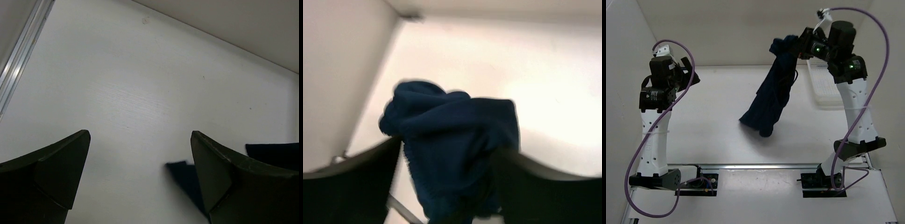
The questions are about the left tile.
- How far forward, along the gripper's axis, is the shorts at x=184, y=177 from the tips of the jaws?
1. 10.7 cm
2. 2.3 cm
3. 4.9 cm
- 1
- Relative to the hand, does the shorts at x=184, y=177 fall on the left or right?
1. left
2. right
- 2
